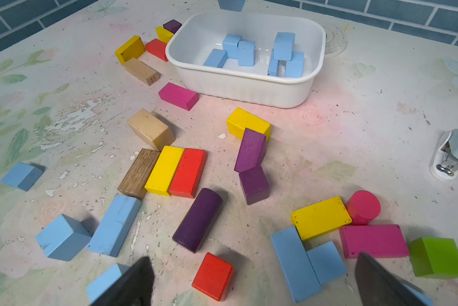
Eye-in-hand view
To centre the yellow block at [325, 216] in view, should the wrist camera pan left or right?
right
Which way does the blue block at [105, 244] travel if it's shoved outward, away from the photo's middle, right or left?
left
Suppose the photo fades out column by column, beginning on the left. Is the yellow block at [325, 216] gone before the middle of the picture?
no
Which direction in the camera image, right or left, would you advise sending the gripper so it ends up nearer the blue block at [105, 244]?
left
